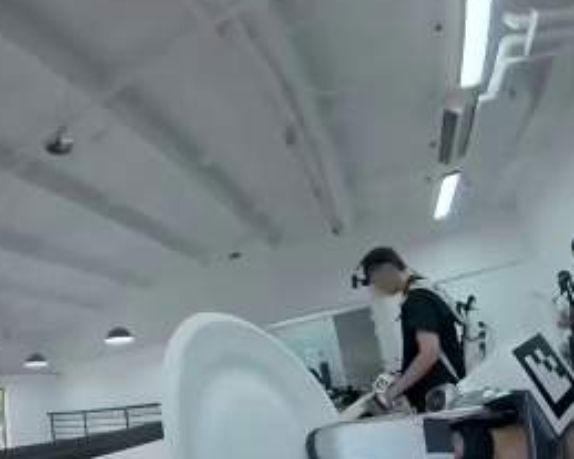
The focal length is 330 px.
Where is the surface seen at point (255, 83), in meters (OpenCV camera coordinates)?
(-0.229, -1.282, 2.938)

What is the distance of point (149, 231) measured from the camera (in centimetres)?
508.6

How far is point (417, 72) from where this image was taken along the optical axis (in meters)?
3.373

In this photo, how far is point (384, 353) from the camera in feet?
20.960

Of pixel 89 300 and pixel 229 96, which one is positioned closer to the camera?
pixel 229 96

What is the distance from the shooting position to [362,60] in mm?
3151

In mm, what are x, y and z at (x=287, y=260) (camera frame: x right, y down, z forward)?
(10, 599, 6655)

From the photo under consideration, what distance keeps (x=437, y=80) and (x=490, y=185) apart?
2494 millimetres

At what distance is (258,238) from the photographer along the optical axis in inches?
234.51

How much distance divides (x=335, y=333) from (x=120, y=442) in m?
6.228

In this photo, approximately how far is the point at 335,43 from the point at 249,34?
84.6 centimetres

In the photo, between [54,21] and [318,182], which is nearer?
[54,21]

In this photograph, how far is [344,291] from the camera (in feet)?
20.585

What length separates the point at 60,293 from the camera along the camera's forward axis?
581.2 cm

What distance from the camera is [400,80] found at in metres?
3.456

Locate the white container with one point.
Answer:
(242, 404)

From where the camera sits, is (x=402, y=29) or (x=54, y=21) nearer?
(x=54, y=21)

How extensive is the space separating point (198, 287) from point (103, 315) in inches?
100.22
